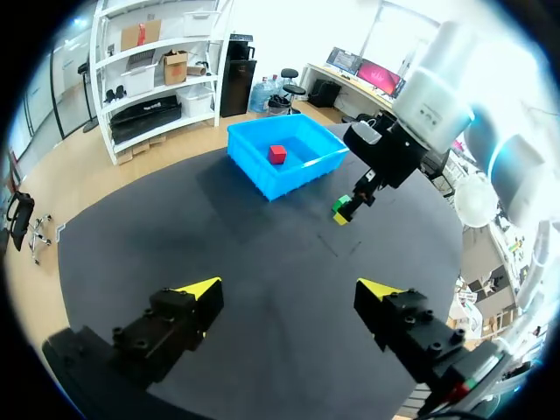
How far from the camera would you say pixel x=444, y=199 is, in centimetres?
60.9 cm

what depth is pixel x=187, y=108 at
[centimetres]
130.8 cm

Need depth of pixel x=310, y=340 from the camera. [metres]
0.207 m

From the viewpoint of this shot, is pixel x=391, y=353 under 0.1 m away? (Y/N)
N

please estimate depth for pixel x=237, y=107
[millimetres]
1758 mm

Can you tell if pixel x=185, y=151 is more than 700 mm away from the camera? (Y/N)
Y

